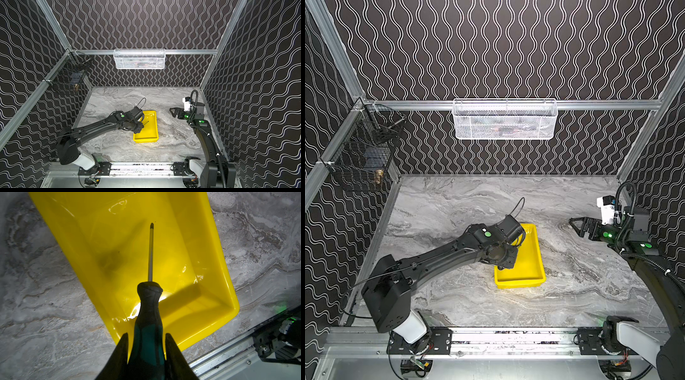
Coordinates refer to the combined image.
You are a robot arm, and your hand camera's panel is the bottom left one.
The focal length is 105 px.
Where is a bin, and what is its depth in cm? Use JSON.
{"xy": [100, 232], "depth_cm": 17.8}
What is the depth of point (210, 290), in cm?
19.0
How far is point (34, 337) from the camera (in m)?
0.186
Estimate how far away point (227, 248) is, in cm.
22.4
